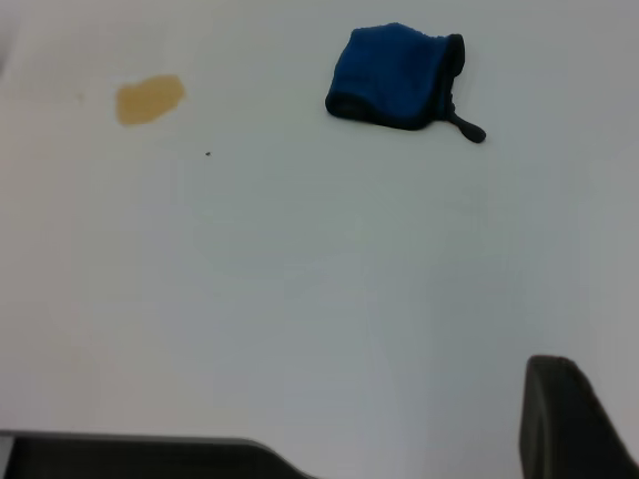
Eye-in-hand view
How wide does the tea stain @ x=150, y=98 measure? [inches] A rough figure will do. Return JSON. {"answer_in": 3}
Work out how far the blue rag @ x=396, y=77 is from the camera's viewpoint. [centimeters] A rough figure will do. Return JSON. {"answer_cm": 62}
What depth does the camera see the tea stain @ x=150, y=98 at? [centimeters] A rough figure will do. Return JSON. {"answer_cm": 64}
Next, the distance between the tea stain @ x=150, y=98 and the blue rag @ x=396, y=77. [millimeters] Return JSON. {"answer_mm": 234}
